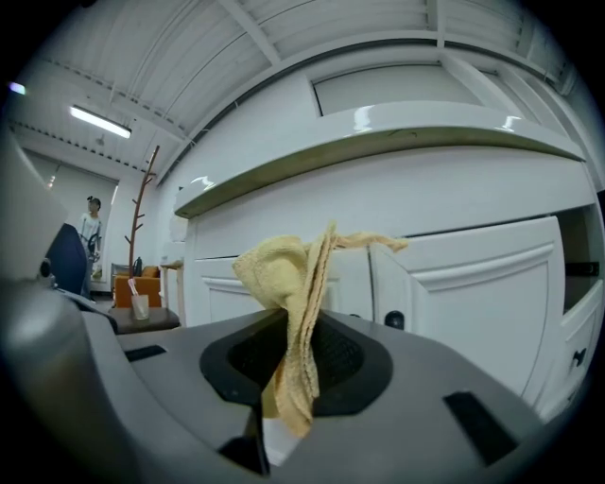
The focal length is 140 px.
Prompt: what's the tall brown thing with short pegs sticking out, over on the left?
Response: It looks like a wooden coat stand.

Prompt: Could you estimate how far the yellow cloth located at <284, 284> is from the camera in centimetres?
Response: 10.3 cm

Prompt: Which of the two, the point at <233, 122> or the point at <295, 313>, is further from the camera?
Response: the point at <233, 122>

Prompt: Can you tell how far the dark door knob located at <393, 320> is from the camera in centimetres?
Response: 10.0 cm

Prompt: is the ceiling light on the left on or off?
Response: switched on

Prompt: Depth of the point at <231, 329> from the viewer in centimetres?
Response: 6.3 cm

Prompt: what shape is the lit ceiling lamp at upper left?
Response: It's a long, narrow strip.

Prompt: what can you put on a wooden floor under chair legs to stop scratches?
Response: felt pads

